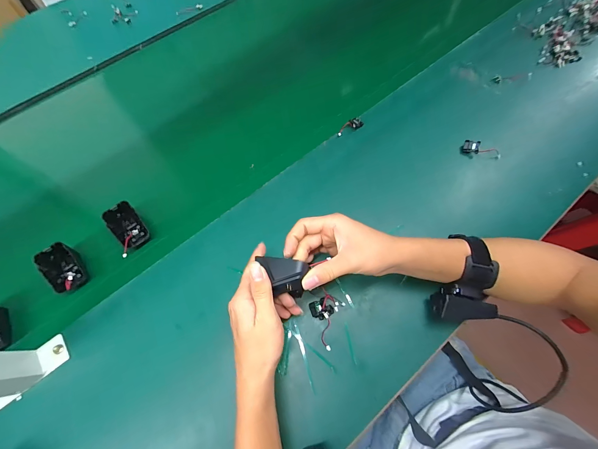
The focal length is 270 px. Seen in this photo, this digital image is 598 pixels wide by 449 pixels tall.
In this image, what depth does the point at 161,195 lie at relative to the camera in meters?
0.843

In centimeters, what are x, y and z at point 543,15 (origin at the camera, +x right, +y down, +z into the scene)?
(51.2, -44.0, 55.8)

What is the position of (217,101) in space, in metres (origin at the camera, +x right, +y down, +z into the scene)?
(-0.244, -0.368, 0.796)

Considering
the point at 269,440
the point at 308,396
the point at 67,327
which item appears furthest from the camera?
the point at 67,327

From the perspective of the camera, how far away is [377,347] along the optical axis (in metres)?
0.347

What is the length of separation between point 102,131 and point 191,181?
0.262 m

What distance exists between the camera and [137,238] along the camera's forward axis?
436mm

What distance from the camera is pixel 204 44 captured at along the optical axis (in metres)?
0.707

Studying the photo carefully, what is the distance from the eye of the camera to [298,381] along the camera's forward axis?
1.114 feet

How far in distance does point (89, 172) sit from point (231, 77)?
0.468 metres

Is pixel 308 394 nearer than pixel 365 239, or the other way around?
pixel 365 239

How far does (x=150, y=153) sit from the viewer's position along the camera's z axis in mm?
798

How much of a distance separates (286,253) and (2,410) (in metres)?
0.435

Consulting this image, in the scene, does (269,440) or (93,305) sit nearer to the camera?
(269,440)

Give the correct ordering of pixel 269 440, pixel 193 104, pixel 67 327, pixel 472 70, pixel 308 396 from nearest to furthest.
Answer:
pixel 269 440 → pixel 308 396 → pixel 67 327 → pixel 472 70 → pixel 193 104

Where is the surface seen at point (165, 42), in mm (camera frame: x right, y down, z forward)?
(-338, -462, 675)

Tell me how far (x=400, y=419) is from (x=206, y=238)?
0.405 metres

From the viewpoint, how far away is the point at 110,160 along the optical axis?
741 mm

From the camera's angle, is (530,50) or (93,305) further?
(530,50)

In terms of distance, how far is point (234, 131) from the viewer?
85.0 centimetres

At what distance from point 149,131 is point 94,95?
14.2cm

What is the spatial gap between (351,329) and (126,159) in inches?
30.37

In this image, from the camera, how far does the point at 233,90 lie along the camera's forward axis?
31.07 inches
